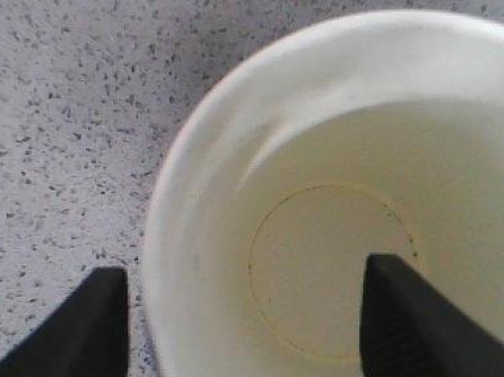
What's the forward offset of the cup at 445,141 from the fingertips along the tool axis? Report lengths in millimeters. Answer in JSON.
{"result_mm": 41}

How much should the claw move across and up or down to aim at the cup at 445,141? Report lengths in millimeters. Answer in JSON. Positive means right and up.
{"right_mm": 49, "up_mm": 16}

